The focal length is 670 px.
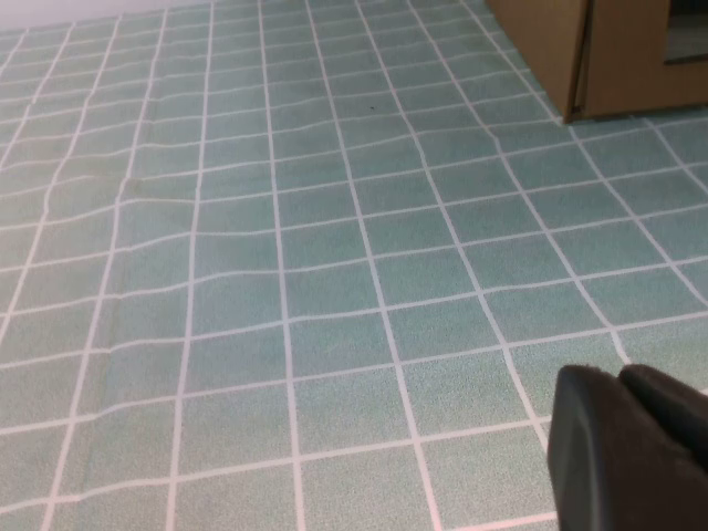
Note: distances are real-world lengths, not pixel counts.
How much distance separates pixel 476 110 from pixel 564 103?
59mm

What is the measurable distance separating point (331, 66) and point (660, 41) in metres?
0.248

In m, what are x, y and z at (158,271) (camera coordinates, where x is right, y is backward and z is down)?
(-0.103, -0.366, 0.000)

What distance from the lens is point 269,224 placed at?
0.389 meters

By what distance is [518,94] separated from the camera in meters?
0.482

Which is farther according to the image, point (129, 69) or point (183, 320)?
point (129, 69)

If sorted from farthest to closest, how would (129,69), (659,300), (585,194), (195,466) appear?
(129,69), (585,194), (659,300), (195,466)

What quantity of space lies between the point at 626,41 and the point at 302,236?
228 mm

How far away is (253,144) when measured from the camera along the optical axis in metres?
0.463

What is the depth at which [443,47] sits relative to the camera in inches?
21.97

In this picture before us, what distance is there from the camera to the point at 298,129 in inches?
18.65

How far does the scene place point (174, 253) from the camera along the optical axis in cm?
37.7

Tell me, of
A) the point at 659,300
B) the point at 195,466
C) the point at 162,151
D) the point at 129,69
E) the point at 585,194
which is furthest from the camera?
the point at 129,69

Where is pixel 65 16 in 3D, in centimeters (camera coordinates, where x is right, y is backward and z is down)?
(-29.0, -69.4, -26.2)

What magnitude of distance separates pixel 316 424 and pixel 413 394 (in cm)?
4.2

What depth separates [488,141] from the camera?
43.7cm

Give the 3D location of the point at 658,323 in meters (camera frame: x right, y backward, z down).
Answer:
(0.138, -0.303, 0.023)

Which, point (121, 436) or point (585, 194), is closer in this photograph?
point (121, 436)

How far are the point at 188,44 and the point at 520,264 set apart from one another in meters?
0.413

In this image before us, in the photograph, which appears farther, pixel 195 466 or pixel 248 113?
pixel 248 113

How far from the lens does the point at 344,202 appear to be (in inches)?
15.70

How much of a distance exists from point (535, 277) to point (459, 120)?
168mm

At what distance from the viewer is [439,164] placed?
16.61 inches
